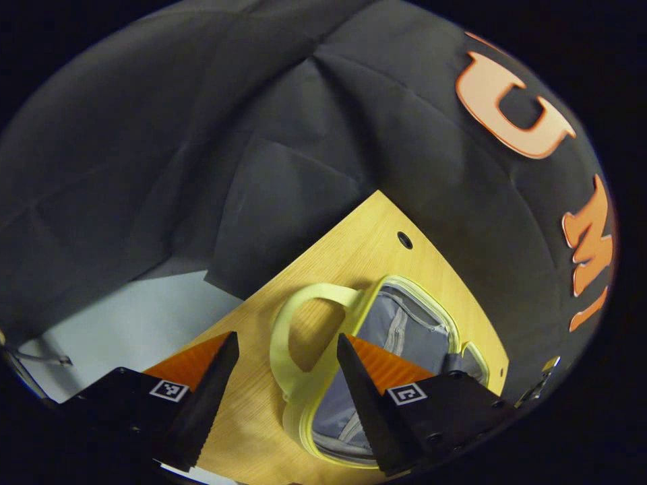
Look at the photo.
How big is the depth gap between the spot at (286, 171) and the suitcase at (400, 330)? 33.8cm
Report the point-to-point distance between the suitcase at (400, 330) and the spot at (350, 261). 16.3cm
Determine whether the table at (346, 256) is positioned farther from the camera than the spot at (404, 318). yes
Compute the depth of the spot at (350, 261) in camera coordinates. 38.5cm
